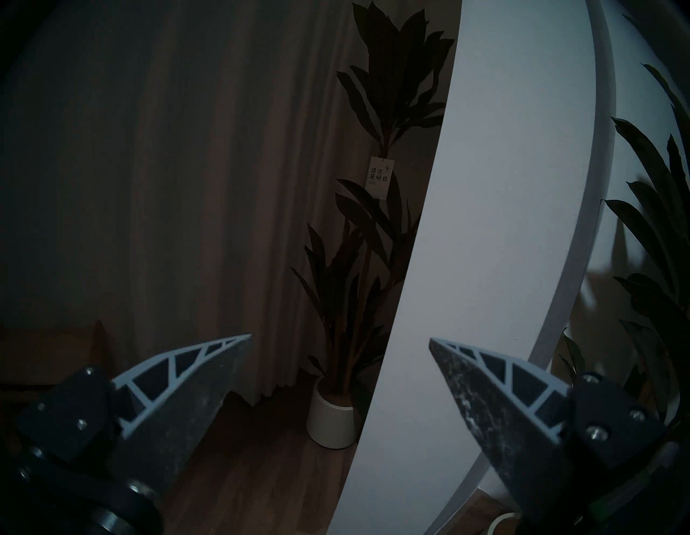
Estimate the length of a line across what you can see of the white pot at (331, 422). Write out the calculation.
True span ≈ 17.6 cm
Opposite edges: (309, 409), (354, 418)
Apparent span = √((354 - 309)² + (418 - 409)²) = 46 px
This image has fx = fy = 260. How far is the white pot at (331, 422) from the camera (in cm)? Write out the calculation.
Distance = focal length × true span / apparent span = 260 × 17.6 / 46 = 99.5 cm
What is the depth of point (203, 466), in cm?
76.4
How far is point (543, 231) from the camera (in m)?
0.279
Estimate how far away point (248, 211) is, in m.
0.892
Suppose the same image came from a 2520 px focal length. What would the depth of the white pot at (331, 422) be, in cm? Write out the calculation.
Distance = focal length × true span / apparent span = 2520 × 17.6 / 46 = 964.2 cm
